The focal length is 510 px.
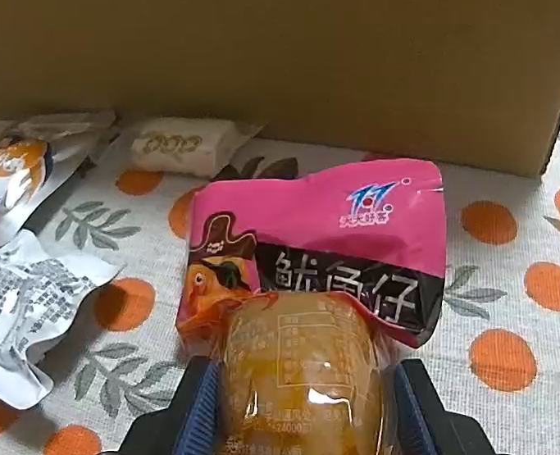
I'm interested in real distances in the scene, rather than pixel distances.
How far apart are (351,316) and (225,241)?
4.1cm

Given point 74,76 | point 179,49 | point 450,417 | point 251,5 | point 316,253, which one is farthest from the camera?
point 74,76

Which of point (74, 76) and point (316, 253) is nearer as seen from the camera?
point (316, 253)

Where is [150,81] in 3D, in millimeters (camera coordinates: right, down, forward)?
(-53, -59, 196)

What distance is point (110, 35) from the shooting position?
0.597 ft

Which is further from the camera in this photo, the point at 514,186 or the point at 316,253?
the point at 514,186

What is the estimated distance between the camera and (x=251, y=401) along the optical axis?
0.303 feet

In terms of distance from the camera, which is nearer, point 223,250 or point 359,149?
point 223,250

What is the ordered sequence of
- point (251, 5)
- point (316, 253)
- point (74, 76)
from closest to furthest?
point (316, 253) < point (251, 5) < point (74, 76)

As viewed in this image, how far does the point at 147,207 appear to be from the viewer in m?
0.183

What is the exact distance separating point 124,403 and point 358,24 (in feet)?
0.441

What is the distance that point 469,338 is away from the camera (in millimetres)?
133

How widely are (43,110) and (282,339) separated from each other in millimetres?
194

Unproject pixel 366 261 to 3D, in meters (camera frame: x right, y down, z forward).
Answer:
(0.020, 0.008, 0.116)

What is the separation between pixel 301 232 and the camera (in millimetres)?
123

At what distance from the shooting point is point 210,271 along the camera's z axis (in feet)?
0.421

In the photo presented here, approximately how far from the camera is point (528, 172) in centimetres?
17.4

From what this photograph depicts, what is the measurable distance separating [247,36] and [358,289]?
0.331 ft

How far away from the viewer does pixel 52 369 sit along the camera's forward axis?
13.8 cm

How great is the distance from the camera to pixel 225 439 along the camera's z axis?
0.303 feet

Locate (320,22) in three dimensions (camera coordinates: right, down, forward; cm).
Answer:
(1.3, -6.7, 15.5)

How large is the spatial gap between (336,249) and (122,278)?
0.256ft

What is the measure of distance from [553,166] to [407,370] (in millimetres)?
125
